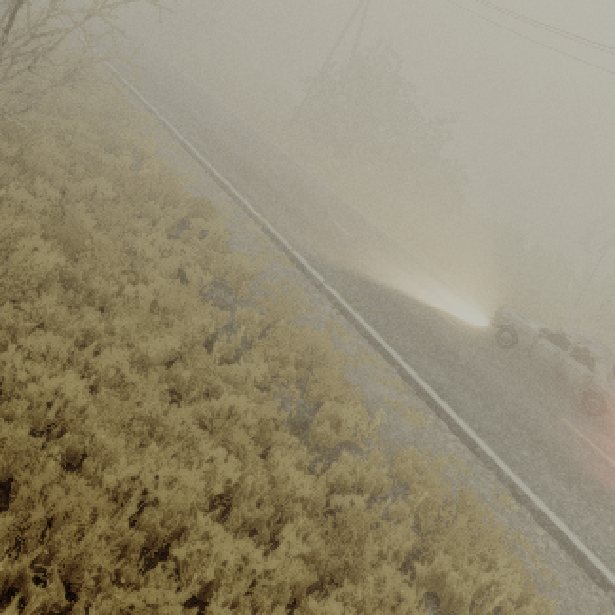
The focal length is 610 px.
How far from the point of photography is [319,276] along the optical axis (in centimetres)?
1458

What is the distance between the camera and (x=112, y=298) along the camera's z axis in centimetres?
951

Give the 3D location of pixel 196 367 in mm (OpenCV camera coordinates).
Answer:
(-1467, 735, 8817)

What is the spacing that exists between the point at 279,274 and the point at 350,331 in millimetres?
2234

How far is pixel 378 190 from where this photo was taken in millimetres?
32015

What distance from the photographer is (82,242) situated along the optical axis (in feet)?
32.6

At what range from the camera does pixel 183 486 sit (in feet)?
22.0

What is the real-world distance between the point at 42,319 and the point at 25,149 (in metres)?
5.83

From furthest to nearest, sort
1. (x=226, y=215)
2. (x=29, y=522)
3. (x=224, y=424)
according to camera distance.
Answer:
(x=226, y=215), (x=224, y=424), (x=29, y=522)

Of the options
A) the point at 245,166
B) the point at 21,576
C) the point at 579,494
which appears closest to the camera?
the point at 21,576

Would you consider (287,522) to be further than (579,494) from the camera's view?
No

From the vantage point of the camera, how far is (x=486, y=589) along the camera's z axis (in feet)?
25.5

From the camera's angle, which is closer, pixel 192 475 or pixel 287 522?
pixel 192 475

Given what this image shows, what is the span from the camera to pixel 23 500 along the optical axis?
561 cm

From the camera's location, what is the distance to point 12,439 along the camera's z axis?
20.1 ft

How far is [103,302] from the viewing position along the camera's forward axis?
9593mm

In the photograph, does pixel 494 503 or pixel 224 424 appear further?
pixel 494 503

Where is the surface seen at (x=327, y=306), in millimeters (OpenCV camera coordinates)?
(490, -102, 13472)

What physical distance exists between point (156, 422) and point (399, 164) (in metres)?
28.7

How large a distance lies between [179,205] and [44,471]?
8.71 meters

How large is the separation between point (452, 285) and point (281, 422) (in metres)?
12.7

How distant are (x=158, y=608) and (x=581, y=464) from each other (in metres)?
8.98

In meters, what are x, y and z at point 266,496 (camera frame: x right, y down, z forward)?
(-0.39, 1.98, 7.20)
